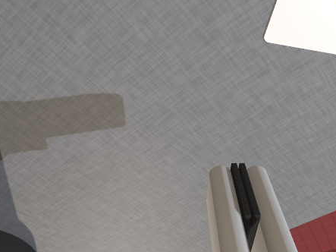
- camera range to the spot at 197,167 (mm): 193
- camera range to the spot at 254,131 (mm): 171
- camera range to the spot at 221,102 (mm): 160
